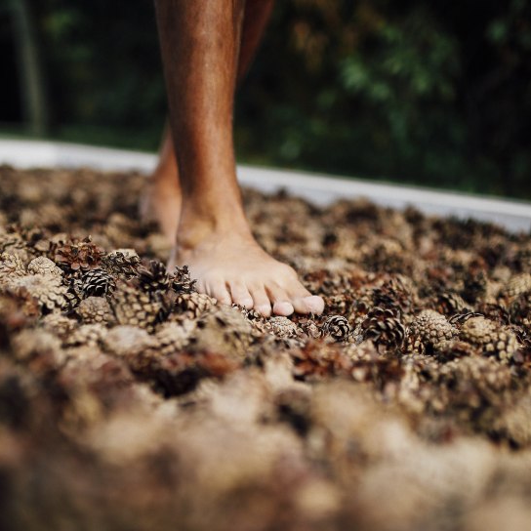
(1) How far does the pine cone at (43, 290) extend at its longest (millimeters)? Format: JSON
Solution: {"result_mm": 49}
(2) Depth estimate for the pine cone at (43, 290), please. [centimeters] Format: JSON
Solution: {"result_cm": 83.3}
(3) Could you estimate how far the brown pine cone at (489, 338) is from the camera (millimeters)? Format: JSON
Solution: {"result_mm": 832}
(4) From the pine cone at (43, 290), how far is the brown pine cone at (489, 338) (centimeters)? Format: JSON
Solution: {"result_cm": 38.8}
